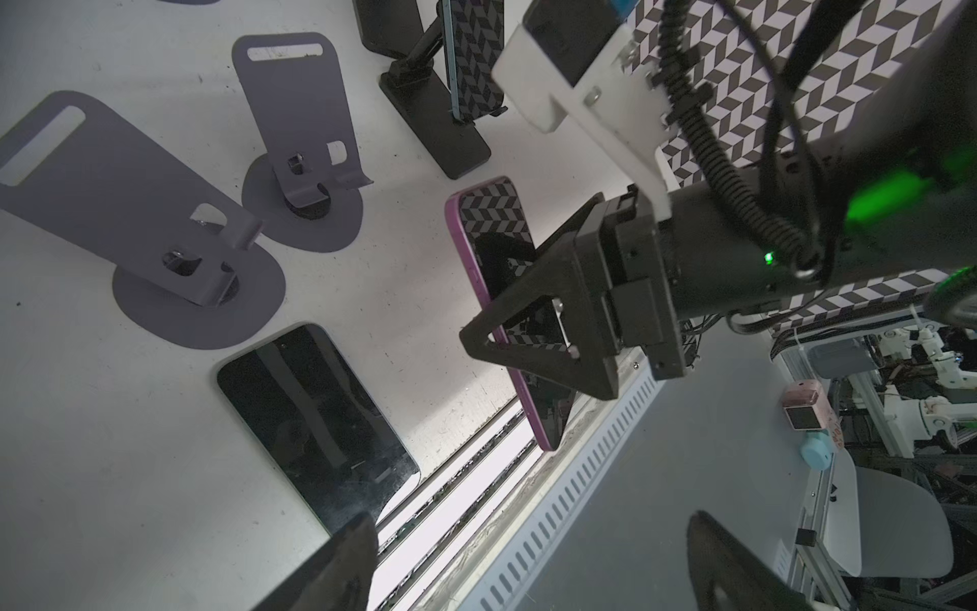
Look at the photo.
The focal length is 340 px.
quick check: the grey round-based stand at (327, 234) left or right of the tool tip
left

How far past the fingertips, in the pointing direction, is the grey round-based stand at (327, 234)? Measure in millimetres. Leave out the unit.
231

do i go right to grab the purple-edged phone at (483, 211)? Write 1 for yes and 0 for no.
0

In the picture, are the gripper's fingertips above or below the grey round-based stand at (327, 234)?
below

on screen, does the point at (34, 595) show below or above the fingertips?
below

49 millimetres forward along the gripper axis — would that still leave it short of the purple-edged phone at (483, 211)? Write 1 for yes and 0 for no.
1

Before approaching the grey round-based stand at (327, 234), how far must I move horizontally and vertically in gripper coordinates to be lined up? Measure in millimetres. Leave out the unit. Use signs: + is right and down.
[-163, -23]

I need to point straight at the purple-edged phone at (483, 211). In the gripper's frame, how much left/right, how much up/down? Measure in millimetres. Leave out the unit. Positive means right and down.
[-17, -59]

